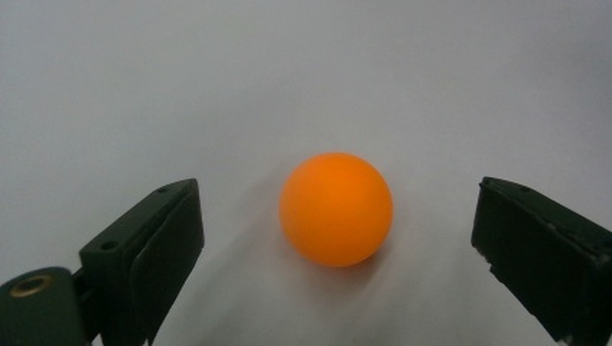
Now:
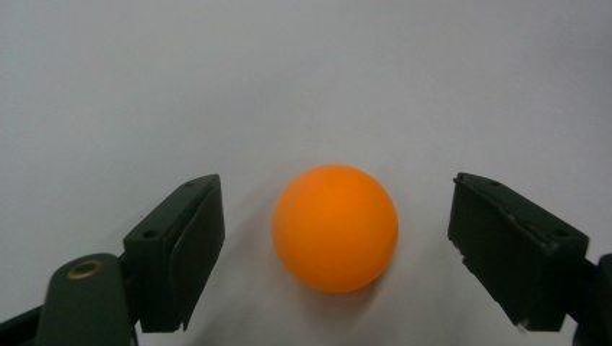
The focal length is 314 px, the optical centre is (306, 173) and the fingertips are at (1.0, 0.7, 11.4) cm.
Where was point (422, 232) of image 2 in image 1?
[420, 221]
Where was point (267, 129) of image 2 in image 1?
[269, 128]
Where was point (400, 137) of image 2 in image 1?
[399, 135]
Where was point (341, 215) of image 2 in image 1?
[342, 198]
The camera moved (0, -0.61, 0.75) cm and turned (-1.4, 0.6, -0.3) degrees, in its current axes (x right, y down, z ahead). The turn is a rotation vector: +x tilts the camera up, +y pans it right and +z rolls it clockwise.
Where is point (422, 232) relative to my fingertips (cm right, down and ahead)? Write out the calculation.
Same point in image 1: (420, 221)
Lens distortion: small
Without the rotation = (420, 221) rotated by (1.4, -0.6, 0.3) degrees = (416, 214)
Disparity in y = 214 - 232 = -18 px
Pixels from centre = 214 - 173 = 41 px
Depth = (focal length * move down - pixels from centre * move ahead) / disparity = (314 * (-0.61) - 41 * 0.75) / (-18) = (-191.54 - 30.75) / (-18) = -222.29 / (-18) = 12.3 cm
Right of the camera = (x - centre x) * depth / focal length = (422 - 306) * 12.3 / 314 = 4.5 cm
Down from the camera = (y - centre y) * depth / focal length = (232 - 173) * 12.3 / 314 = 2.3 cm
Offset = (right, down, depth) - fingertips = (4.5, 2.3, 12.3) - (1.0, 0.7, 11.4) = (3.5, 1.6, 0.9) cm
Is that point where the fingertips would close? no
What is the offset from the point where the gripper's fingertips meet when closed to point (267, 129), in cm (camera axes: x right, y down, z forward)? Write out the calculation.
Same point in image 1: (269, 128)
Lens distortion: small
Without the rotation = (269, 128) rotated by (1.4, -0.6, 0.3) degrees = (266, 120)
Disparity in y = 120 - 129 = -9 px, too small to triangulate
Depth ≈ 14.6 cm
Right of the camera = (x - centre x) * depth / focal length = (267 - 306) * 14.6 / 314 = -1.8 cm
Down from the camera = (y - centre y) * depth / focal length = (129 - 173) * 14.6 / 314 = -2.0 cm
Offset = (right, down, depth) - fingertips = (-1.8, -2.0, 14.6) - (1.0, 0.7, 11.4) = (-2.8, -2.7, 3.2) cm
Is that point where the fingertips would close? no
